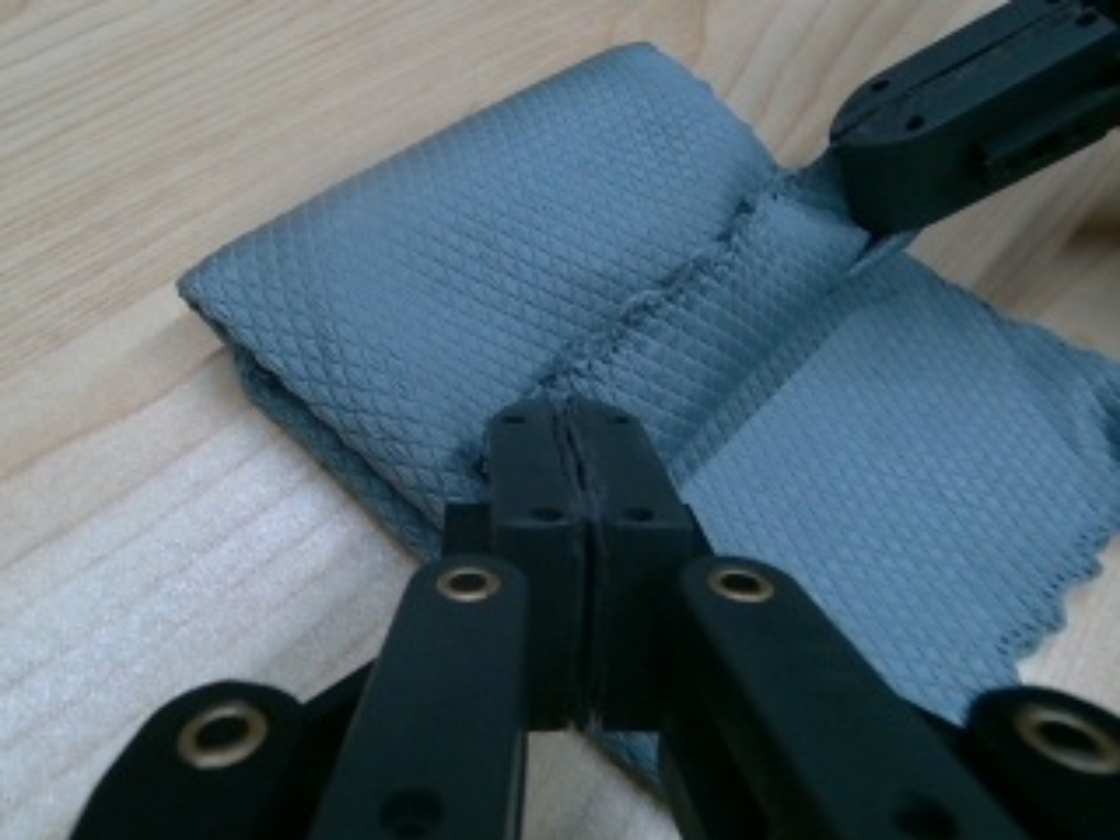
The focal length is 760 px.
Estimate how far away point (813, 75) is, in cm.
19.6
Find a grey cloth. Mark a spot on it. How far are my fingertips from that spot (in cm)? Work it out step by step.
Where the fingertips would meet: at (548, 471), depth ≈ 11.4 cm
Grey cloth: at (589, 253), depth ≈ 11.7 cm
Forward = object depth - fingertip depth = 11.7 - 11.4 = 0.3 cm
Right of the fingertips ≈ 0.7 cm
Down from the fingertips ≈ -3.3 cm
Straight-line distance = √(forward² + right² + down²) = √(0.3² + 0.7² + (-3.3)²) = 3.4 cm
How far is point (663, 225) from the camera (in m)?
0.123
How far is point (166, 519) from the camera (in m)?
0.115
